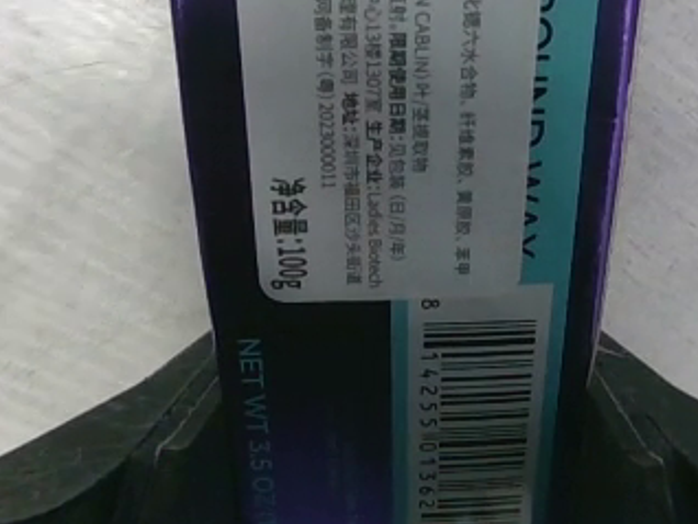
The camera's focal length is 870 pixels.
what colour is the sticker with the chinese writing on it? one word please white
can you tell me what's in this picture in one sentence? a dark purple box with teal panels, a barcode and a white sticker of chinese text is up close between two dark gripper fingers, over a pale surface.
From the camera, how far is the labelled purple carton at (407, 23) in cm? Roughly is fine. 9 centimetres
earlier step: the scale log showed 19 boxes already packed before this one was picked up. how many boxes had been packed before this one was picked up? 19 boxes had already been packed.
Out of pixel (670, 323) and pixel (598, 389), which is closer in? pixel (598, 389)
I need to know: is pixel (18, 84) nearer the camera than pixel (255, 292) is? no
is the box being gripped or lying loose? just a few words held between the gripper fingers
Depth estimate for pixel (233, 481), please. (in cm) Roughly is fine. 12 centimetres
